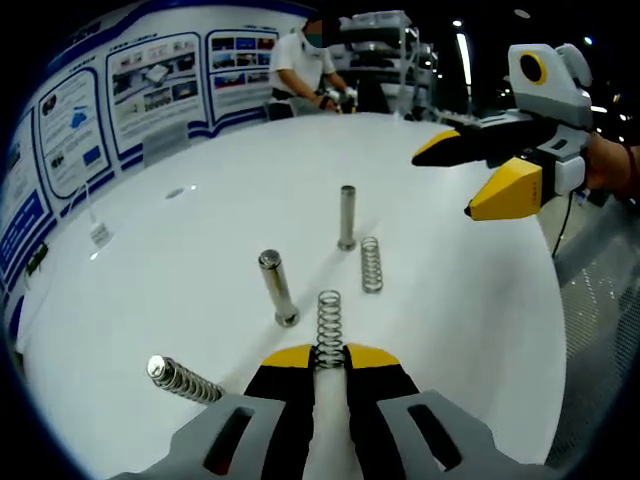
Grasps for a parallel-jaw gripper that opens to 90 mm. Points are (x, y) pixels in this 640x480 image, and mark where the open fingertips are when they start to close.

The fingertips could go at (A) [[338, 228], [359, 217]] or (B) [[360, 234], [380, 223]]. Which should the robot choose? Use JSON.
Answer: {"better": "A", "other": "slips"}

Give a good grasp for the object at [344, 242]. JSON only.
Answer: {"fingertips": [[317, 218], [377, 224]]}

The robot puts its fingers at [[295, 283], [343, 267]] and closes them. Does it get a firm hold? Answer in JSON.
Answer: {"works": false, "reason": "finger_hits_object"}

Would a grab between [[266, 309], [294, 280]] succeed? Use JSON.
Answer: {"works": true}

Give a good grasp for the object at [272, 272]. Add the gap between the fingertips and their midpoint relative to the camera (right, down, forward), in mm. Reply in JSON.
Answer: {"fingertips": [[240, 287], [325, 295]], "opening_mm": 54, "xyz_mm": [-27, 28, 123]}

